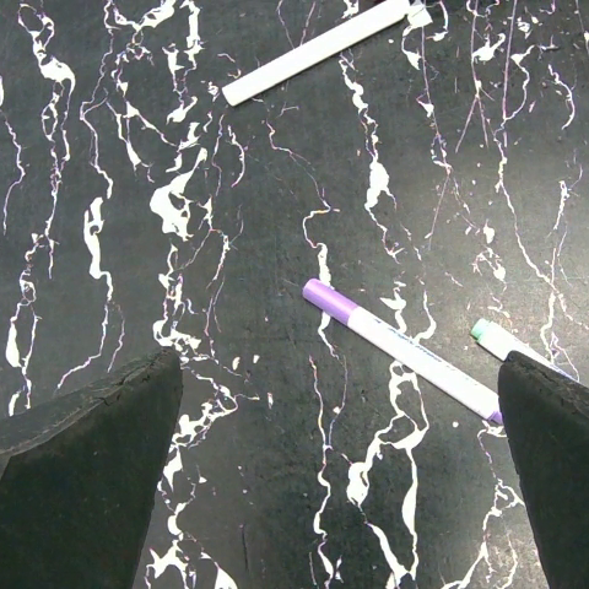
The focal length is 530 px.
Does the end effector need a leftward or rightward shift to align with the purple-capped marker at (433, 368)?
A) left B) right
B)
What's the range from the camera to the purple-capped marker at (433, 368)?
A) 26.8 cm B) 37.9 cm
A)
